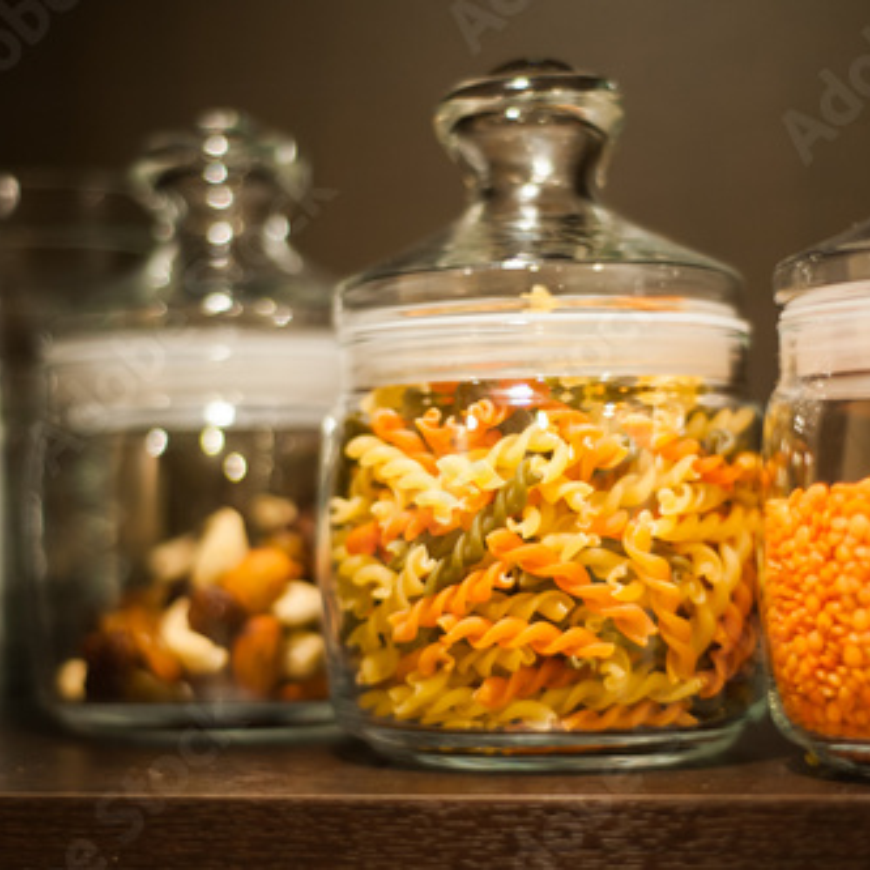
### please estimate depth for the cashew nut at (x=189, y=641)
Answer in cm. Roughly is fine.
about 58 cm

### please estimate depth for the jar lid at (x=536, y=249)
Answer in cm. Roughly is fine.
about 54 cm

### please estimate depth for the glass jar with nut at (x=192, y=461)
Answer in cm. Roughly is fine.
about 59 cm

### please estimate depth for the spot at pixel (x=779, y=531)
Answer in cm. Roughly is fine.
about 51 cm

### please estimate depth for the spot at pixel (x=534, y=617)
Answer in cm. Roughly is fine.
about 51 cm

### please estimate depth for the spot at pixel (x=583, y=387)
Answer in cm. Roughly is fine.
about 52 cm

